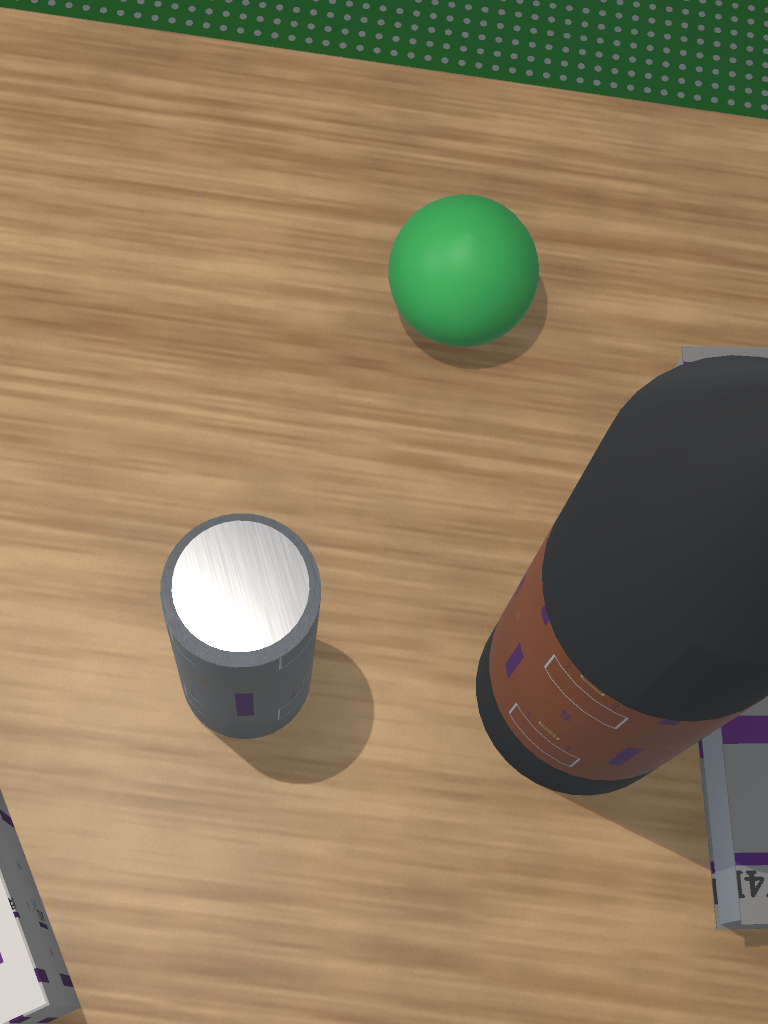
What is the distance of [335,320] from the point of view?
654 mm

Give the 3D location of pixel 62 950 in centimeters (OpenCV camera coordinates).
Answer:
(-12.4, 17.0, 55.5)

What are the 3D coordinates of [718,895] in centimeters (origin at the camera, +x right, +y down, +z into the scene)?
(13.5, 15.5, 57.8)

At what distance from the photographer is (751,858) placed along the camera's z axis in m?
0.554

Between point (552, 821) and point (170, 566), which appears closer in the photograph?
point (170, 566)

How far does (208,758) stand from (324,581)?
0.292 feet

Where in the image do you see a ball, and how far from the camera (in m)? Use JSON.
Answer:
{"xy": [463, 270], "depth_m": 0.597}

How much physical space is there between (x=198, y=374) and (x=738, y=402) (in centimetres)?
34.1

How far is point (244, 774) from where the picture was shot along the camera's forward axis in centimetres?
58.3

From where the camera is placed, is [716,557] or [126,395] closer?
[716,557]

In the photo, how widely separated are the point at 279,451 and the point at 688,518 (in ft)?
0.992

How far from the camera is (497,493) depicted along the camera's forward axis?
63.2 cm

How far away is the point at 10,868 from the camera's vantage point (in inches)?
20.00

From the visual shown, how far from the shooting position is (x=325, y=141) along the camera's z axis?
68.6 cm

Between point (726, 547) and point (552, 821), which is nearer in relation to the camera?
point (726, 547)

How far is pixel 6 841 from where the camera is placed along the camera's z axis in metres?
0.527

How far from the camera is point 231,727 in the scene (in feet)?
1.845

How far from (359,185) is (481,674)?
245 millimetres
